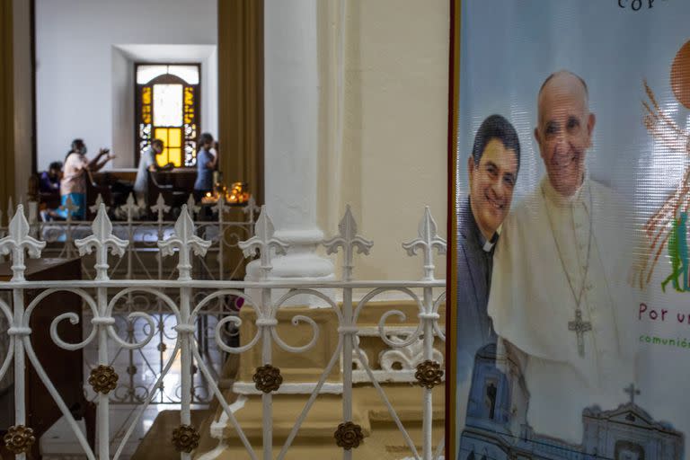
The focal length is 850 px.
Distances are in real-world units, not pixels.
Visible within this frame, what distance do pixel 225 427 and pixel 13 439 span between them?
2.35 feet

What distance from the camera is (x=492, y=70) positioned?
1809 millimetres

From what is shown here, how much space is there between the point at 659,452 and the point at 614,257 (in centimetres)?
37

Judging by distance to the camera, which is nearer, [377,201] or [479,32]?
[479,32]

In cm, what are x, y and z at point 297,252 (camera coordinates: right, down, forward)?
(-19, 9, 339)

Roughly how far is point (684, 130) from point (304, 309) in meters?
1.98

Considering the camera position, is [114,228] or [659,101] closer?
[659,101]

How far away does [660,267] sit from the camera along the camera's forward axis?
158 cm

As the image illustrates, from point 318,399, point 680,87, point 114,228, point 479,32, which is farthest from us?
point 114,228

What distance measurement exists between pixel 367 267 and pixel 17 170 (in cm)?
1034

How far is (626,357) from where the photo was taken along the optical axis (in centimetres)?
162

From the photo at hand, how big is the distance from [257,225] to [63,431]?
108 inches

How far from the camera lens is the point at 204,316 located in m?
8.31

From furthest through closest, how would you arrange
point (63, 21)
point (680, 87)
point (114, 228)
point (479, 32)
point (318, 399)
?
point (63, 21), point (114, 228), point (318, 399), point (479, 32), point (680, 87)

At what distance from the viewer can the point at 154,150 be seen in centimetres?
1530

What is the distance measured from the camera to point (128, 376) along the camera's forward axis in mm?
6121

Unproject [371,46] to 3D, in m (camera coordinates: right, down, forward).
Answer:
(0.11, -0.80, 3.67)

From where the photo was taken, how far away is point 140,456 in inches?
158

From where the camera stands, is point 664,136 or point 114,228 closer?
point 664,136

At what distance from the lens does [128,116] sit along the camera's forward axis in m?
20.1

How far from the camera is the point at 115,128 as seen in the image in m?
19.5

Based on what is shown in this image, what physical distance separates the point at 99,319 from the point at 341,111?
4.77 ft

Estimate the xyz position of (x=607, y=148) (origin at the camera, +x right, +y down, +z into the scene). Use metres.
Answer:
(0.51, -0.16, 1.63)
